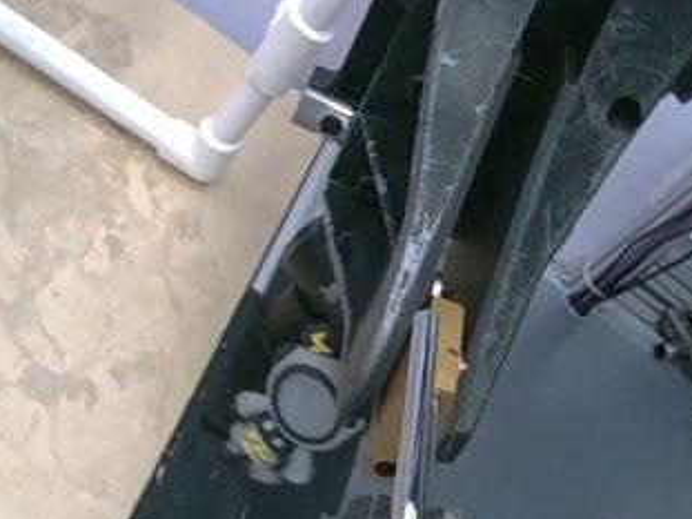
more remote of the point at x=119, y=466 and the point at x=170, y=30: The point at x=170, y=30.
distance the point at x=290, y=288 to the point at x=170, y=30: 11.8 inches.
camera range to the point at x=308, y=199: 32.8 inches.
